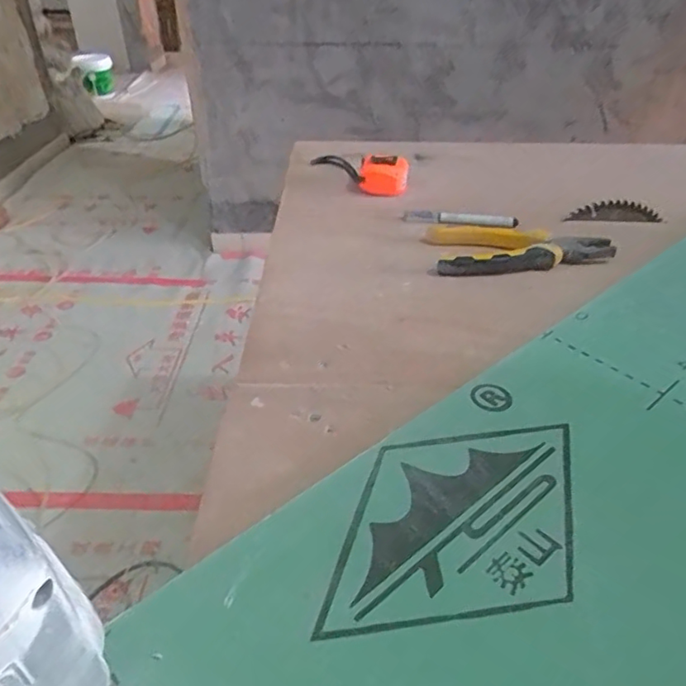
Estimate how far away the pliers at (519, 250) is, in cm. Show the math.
Edge pixels: (423, 240), (615, 245)
True size across the view ≈ 22.3 cm
Size in the image = √((615 - 423)² + (245 - 240)²) = 192 px
Focal length ≈ 580 px
Distance from the camera = focal length × true size / size in the image = 580 × 22.3 / 192 = 67.4 cm
